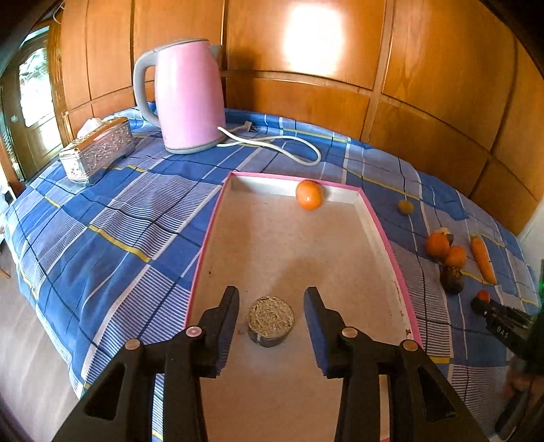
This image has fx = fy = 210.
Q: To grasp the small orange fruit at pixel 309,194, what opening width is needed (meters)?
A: 0.038 meters
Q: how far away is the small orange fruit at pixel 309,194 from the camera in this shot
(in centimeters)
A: 25.9 centimeters
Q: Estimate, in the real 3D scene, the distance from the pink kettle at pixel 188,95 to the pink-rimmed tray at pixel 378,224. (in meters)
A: 0.387 meters
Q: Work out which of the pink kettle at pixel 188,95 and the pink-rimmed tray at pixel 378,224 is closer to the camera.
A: The pink-rimmed tray
